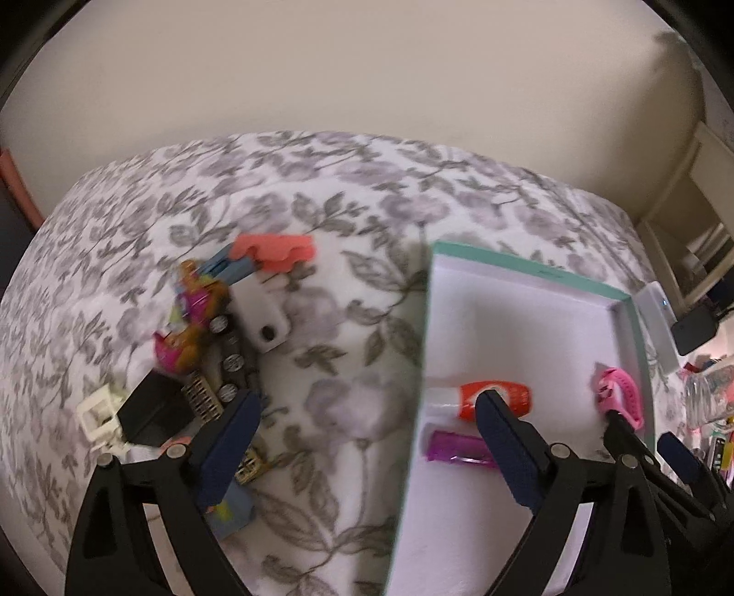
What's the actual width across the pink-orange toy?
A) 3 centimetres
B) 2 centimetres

A

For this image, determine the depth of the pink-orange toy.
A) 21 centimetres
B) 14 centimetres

A

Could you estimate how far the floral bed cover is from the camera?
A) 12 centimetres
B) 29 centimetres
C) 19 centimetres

C

